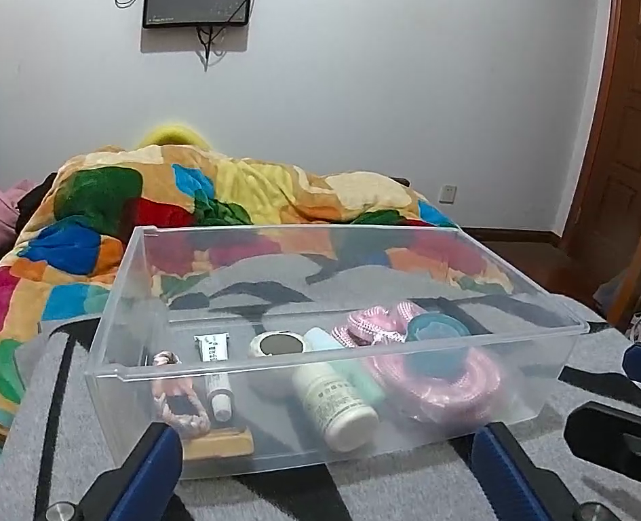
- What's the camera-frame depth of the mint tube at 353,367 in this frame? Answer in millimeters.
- 165 mm
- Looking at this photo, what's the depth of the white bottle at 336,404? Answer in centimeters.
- 17.4 cm
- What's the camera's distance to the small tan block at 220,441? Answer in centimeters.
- 16.6 cm
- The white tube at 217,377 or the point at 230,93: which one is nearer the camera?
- the white tube at 217,377
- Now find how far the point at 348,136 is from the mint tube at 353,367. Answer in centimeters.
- 174.5 cm
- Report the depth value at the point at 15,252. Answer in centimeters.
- 54.4 cm
